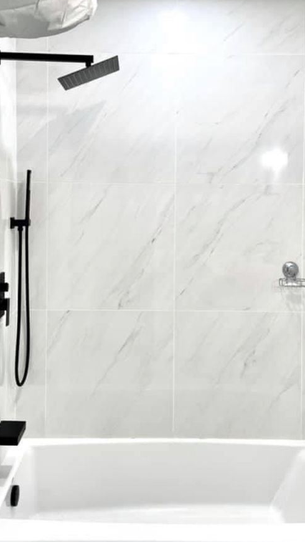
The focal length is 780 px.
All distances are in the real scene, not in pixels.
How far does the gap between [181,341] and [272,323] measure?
44cm

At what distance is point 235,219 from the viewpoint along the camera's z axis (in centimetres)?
368

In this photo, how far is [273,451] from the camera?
3.64m

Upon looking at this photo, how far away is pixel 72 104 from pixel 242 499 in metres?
2.01

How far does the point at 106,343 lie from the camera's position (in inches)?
146

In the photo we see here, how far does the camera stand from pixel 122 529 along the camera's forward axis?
102 inches

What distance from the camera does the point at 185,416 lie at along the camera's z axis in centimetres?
372

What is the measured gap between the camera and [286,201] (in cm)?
368

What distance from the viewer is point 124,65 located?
365 centimetres

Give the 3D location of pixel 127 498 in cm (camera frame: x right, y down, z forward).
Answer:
(-12, 107, 364)

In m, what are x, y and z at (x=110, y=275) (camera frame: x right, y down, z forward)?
(-0.20, 0.02, 3.69)

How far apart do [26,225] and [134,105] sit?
2.48ft

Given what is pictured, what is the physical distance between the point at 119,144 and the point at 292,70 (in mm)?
872

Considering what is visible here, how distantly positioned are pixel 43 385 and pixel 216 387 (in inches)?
32.5

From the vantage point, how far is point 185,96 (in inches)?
144

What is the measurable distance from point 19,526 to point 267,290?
1650 mm

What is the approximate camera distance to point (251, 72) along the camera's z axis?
3.65m

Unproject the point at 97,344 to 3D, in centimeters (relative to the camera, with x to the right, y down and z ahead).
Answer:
(-26, 35, 371)
